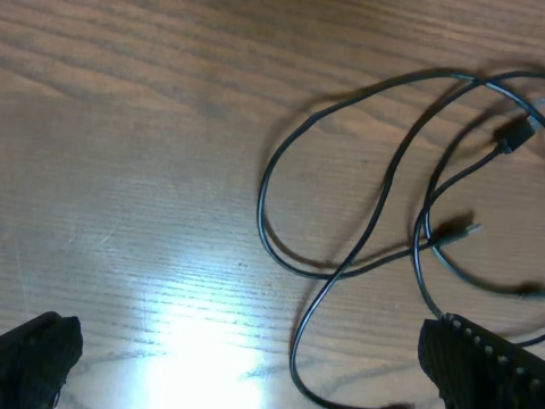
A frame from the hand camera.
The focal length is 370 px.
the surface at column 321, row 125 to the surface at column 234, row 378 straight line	21 cm
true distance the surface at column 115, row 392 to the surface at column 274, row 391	13 cm
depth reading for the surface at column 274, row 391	30 cm
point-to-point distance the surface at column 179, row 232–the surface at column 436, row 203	20 cm
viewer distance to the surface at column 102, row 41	24 cm
